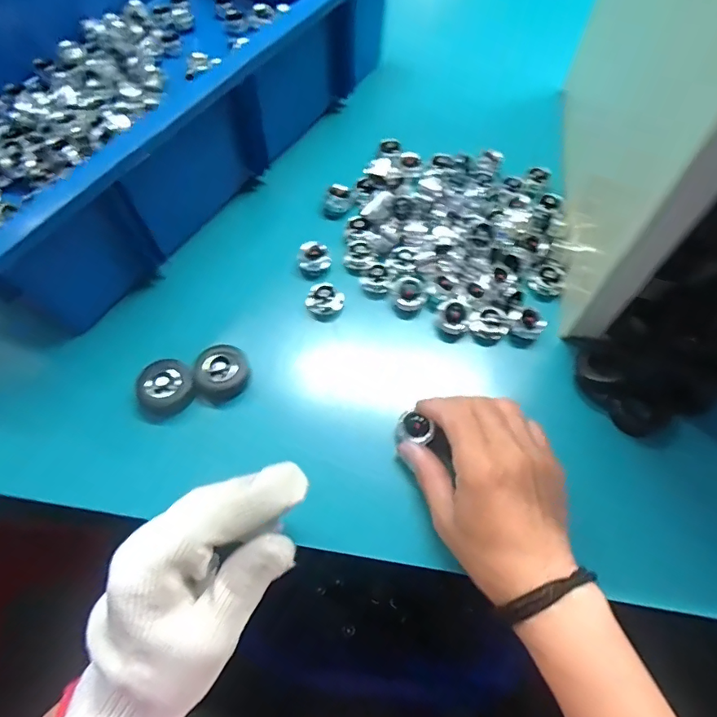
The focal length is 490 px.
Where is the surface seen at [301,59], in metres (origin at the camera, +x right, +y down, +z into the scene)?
(-0.047, -0.250, 0.406)

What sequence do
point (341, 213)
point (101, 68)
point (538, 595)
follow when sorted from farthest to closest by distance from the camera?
point (101, 68) → point (341, 213) → point (538, 595)

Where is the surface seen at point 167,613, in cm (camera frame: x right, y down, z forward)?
(-8.8, 11.8, 22.5)

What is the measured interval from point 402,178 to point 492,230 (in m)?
0.101

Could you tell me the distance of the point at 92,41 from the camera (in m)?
0.524

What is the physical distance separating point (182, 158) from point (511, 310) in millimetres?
268

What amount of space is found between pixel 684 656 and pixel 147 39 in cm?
132.2

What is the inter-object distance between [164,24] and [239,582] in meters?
0.611

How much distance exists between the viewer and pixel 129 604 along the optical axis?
0.216m

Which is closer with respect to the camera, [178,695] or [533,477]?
[178,695]

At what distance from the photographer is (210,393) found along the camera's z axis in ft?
1.097

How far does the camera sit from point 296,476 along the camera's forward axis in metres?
0.254

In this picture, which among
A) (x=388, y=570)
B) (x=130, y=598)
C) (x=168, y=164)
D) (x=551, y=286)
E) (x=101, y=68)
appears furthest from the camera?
(x=388, y=570)

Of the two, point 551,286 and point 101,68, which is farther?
point 101,68

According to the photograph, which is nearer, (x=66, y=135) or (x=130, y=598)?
(x=130, y=598)

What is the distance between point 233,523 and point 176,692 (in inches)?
3.16

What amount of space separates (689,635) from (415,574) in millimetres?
546

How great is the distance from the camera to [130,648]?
22.0cm

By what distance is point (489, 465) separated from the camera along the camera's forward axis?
0.853 ft

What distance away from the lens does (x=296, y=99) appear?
1.424 feet

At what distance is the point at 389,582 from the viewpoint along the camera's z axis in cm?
93.5

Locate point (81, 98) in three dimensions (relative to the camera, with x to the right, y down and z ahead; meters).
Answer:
(-0.265, -0.248, 0.466)

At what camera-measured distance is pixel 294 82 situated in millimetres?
415
